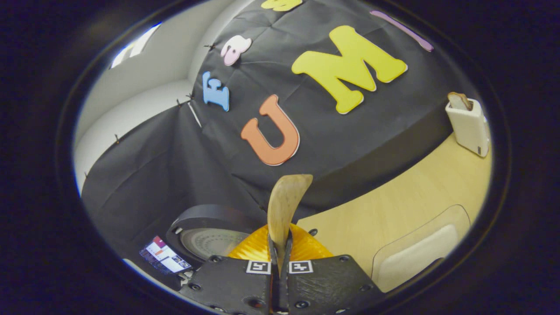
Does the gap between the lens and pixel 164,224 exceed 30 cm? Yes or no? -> Yes.
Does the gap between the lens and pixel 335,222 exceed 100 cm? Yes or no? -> No.
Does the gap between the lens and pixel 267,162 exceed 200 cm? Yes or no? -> No.
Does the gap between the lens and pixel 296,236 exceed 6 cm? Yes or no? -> Yes.
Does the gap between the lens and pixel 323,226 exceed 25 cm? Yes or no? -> Yes.
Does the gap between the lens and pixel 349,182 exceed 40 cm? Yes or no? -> Yes.
